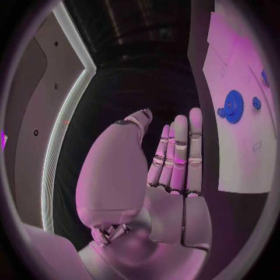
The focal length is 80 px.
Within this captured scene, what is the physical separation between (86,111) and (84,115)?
40 millimetres

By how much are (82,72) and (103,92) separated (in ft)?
2.617

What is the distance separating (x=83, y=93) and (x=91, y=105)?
49.2cm

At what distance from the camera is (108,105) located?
689 mm

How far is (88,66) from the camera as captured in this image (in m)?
1.012

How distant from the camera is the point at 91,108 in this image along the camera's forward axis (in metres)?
0.781

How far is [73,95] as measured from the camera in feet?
2.928

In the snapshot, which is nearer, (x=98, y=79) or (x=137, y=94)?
(x=137, y=94)

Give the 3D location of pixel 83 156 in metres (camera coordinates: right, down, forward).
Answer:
(-0.562, 0.124, 0.643)

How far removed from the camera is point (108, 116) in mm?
650

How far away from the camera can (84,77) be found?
3.243 feet

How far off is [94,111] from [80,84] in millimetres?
724

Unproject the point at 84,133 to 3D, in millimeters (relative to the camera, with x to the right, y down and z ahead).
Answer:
(-586, -57, 705)

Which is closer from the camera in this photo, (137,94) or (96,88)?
(137,94)

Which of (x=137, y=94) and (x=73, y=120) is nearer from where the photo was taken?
(x=137, y=94)

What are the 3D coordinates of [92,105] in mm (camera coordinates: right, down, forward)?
(-556, -324, 787)

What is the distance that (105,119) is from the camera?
64.9 centimetres

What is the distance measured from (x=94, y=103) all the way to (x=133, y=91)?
1.654 ft

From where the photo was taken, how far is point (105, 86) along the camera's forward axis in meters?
0.810

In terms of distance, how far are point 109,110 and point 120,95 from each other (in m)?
0.151
